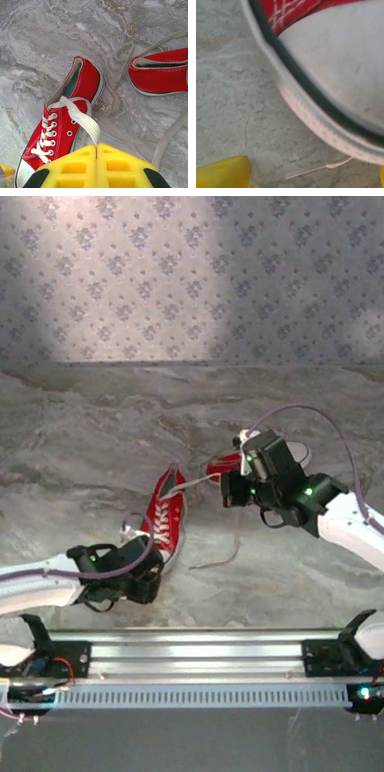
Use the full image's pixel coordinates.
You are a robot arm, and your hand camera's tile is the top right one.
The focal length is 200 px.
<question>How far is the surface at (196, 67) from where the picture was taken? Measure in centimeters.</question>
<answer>Approx. 9.9 centimetres</answer>
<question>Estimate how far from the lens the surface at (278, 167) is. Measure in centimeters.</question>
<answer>Approx. 10.1 centimetres</answer>
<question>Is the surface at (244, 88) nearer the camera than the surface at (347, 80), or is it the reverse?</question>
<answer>The surface at (347, 80)</answer>
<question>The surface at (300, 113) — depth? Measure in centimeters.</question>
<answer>Approx. 6.4 centimetres</answer>
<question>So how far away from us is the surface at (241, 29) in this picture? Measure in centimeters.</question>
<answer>Approx. 9.6 centimetres</answer>
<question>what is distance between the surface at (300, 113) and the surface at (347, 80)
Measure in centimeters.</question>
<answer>Approx. 1.9 centimetres</answer>
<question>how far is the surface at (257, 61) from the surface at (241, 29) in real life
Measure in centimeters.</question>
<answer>Approx. 1.7 centimetres</answer>
